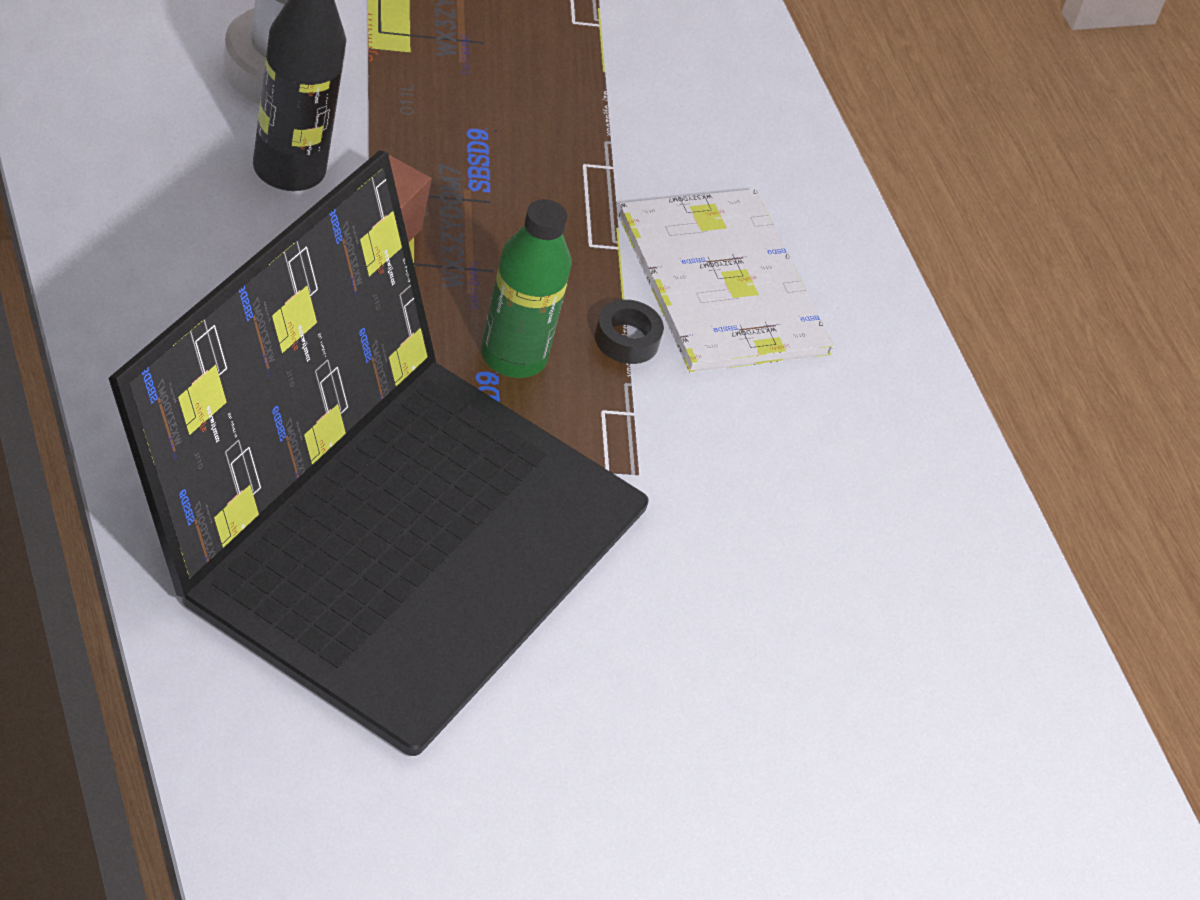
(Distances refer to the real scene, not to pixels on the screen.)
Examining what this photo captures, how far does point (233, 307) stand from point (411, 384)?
0.229 m

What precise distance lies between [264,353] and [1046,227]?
164.9cm

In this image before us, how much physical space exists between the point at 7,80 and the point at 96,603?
0.677 metres

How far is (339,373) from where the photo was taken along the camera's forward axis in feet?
6.862

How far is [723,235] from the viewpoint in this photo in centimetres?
234.4

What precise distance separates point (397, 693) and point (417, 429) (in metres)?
0.244

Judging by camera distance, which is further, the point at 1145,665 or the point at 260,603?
the point at 1145,665

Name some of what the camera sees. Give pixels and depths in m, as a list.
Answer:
- laptop (356,476): 2.100 m

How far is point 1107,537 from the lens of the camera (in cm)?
313.9

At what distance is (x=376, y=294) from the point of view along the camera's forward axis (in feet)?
6.917

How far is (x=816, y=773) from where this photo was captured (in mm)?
2017

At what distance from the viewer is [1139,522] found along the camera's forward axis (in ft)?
10.375

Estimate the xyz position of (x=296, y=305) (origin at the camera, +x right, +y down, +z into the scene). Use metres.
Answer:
(-0.215, -0.103, 2.032)

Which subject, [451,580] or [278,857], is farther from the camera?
[451,580]

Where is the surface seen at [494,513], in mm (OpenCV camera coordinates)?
(-77, 47, 2101)

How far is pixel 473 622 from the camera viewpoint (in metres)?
2.031

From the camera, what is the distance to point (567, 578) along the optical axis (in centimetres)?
207.3
